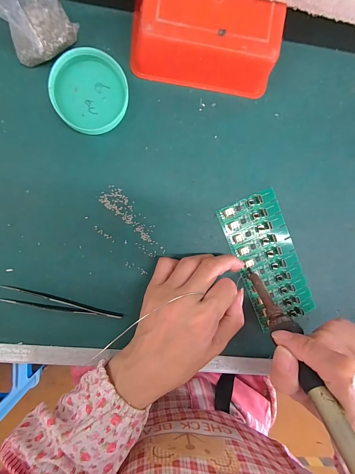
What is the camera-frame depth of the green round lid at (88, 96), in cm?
22.2
